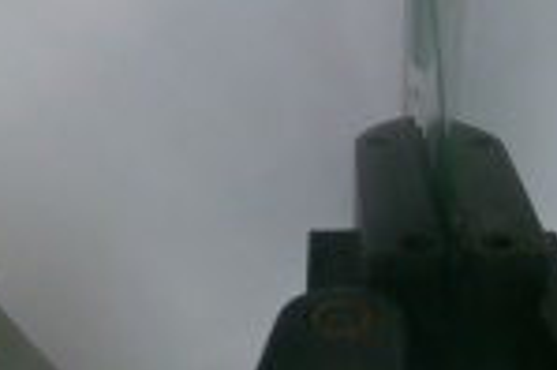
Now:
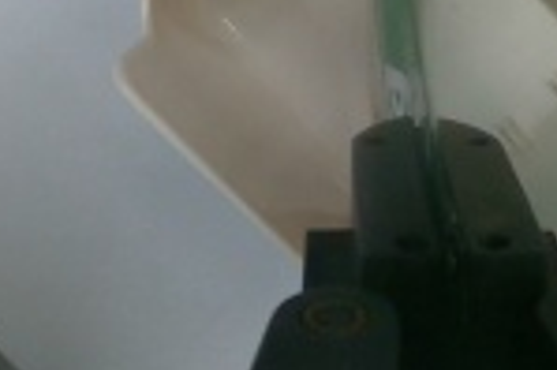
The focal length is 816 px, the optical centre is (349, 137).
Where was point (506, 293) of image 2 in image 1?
on the gripper
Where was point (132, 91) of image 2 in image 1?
out of view
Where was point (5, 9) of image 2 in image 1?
hidden
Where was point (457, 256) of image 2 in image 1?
on the gripper
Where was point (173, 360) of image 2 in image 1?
out of view
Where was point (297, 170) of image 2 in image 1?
out of view
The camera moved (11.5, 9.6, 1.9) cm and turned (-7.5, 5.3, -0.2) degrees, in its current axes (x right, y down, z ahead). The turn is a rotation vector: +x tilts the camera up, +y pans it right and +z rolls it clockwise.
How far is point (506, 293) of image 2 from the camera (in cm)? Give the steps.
Match in image 1: it moves with the camera, so can't triangulate
Depth by eye ≈ 8.4 cm
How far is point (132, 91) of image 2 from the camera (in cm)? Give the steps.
Match in image 1: out of view, so can't triangulate
Depth by eye ≈ 22.6 cm
